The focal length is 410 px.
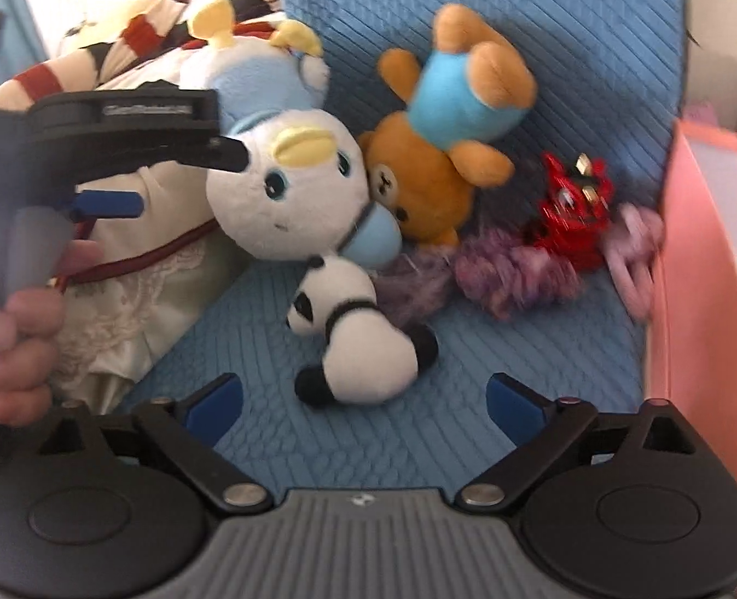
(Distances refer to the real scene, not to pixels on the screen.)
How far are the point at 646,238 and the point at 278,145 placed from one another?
26.8cm

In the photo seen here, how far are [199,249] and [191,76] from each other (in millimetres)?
155

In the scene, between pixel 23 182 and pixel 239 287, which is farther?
pixel 239 287

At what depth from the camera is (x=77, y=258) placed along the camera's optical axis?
7.74 inches

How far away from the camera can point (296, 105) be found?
0.305 m

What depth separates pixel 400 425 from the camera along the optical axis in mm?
222

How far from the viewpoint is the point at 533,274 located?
257 mm

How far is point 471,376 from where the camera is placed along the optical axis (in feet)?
0.781

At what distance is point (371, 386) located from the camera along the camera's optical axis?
0.220m

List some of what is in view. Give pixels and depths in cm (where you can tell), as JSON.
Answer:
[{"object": "bear toy", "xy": [446, 122], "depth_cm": 27.1}, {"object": "red toy", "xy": [573, 206], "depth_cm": 25.7}, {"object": "blue mat", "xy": [523, 24]}]

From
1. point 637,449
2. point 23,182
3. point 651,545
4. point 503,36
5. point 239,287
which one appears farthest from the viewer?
point 239,287

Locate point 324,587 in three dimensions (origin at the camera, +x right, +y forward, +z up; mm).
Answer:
(-5, 41, -35)

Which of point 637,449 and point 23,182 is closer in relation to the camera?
point 637,449

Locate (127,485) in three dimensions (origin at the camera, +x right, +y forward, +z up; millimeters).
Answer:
(-40, 55, -31)

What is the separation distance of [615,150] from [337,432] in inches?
10.57

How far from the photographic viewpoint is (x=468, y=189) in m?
0.310

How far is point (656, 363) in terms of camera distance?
20.4 cm

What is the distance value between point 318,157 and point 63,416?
0.235m
